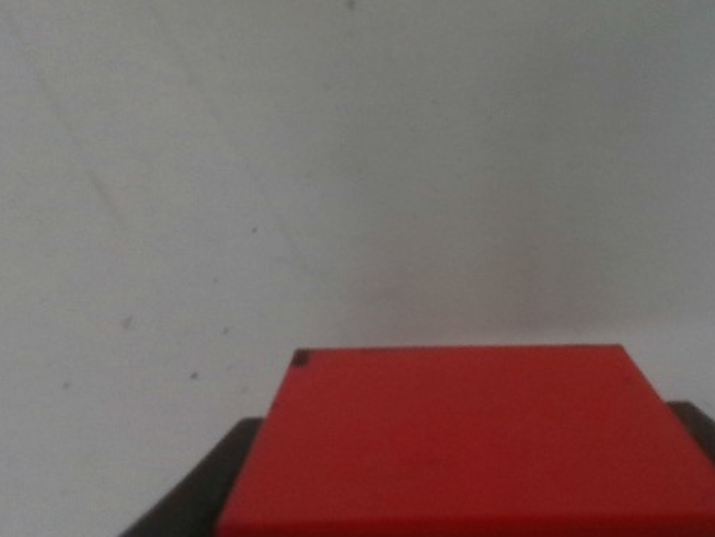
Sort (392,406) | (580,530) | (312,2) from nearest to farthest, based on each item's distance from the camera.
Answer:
(580,530), (392,406), (312,2)

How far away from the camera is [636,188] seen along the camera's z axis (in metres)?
0.16

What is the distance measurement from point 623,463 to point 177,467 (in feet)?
0.34

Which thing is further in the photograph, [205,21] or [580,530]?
[205,21]

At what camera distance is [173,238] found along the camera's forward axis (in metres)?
0.17

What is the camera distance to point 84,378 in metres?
0.17

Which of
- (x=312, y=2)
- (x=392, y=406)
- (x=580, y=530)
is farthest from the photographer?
(x=312, y=2)

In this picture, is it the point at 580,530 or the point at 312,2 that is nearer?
the point at 580,530

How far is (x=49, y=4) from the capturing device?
0.16 m

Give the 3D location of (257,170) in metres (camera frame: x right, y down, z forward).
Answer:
(-0.019, -0.019, 0.161)

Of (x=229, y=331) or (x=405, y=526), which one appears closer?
(x=405, y=526)

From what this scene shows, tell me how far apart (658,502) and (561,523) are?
0.037ft

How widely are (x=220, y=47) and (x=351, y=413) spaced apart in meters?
0.08

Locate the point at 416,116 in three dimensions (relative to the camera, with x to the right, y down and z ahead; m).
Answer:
(0.011, -0.029, 0.158)

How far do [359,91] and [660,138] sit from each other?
58 millimetres

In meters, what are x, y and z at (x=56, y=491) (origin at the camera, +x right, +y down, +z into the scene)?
(-0.060, 0.045, 0.177)

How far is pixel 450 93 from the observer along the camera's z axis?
6.19 inches

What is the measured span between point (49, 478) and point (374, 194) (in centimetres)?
8.7

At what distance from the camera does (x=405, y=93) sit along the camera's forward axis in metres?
0.16

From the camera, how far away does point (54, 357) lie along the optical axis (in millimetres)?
171

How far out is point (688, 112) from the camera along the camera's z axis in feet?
0.51

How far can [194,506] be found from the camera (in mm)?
92
